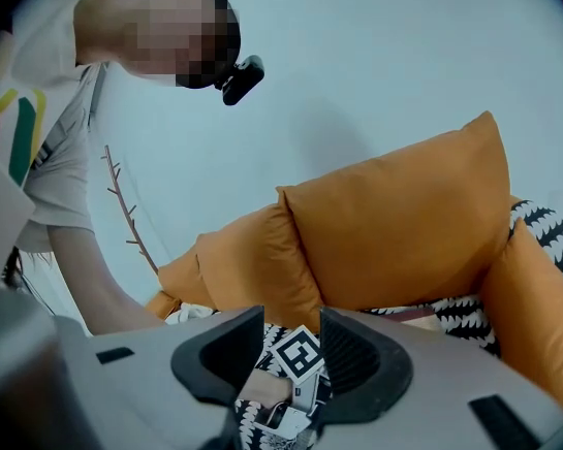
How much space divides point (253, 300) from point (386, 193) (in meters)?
0.415

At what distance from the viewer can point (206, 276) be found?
0.559m

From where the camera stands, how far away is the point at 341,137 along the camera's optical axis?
0.393m

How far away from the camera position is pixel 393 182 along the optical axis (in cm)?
21.9

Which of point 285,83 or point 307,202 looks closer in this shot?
point 307,202

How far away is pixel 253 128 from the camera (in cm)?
47.5

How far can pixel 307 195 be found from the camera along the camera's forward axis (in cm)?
30.2

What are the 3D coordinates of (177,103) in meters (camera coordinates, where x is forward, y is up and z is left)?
(0.541, 0.556, 0.484)

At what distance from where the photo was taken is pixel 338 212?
272mm

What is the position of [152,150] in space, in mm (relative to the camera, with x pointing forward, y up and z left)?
(720, 436, 755)

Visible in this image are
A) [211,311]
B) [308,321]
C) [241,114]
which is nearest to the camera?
[308,321]

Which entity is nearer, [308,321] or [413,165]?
[413,165]

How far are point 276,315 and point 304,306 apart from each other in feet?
0.340

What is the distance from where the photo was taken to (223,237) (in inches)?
17.41

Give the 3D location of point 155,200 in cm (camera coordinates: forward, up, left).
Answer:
(88.9, 16.4, 84.3)

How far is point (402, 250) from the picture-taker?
0.757 feet

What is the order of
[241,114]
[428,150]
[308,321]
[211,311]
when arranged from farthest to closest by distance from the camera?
1. [211,311]
2. [241,114]
3. [308,321]
4. [428,150]

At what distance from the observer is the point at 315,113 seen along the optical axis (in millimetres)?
389

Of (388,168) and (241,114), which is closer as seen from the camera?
(388,168)

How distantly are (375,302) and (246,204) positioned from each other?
0.536 metres

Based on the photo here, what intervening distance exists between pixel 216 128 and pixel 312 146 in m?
0.378

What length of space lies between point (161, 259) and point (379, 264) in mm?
1410

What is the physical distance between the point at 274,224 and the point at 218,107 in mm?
512
